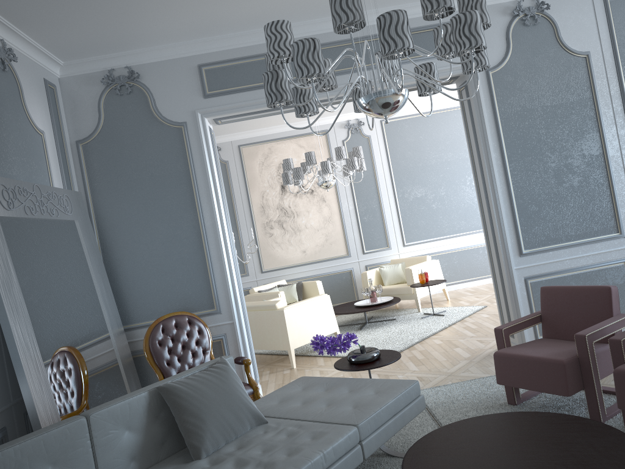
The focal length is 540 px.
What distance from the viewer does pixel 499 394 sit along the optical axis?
337 cm

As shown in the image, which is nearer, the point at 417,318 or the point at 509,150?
the point at 509,150

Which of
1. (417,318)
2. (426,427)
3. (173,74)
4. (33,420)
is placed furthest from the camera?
(417,318)

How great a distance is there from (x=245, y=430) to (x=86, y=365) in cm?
124

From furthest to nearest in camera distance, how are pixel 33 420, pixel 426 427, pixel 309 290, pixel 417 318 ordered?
pixel 309 290
pixel 417 318
pixel 426 427
pixel 33 420

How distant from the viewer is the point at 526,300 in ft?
13.4

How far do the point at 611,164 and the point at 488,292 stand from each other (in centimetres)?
325

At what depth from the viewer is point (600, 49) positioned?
4144 mm

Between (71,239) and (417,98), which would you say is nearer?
(71,239)

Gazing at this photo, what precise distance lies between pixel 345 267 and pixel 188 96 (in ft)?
13.9

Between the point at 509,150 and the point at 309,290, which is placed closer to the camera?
the point at 509,150

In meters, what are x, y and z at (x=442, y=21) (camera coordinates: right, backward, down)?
(0.99, -4.10, -1.54)

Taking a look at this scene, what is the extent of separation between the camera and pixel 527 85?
162 inches

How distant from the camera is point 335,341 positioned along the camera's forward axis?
10.5ft

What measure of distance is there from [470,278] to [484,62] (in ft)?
19.1

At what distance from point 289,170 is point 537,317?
11.2 ft

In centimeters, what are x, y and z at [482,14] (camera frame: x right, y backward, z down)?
(68, -218, -85)

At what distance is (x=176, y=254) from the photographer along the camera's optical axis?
400 centimetres

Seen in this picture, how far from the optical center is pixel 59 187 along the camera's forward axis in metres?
3.64

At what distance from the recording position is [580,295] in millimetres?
3113

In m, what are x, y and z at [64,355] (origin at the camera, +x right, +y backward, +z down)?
(-1.35, -2.94, 0.71)

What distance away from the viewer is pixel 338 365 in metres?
3.27

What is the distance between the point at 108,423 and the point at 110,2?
234 centimetres
